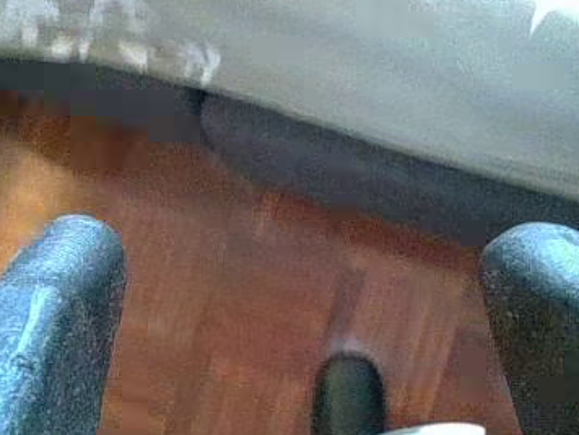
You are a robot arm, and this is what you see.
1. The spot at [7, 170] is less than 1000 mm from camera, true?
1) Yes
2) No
1
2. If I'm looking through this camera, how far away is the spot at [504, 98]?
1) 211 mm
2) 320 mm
2
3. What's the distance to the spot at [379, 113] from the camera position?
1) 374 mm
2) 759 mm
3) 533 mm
1
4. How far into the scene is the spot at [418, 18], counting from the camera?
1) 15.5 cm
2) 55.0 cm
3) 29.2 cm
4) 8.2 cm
3
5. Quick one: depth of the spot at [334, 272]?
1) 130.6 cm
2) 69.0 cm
2
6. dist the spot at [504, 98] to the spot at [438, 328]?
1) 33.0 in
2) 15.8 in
2
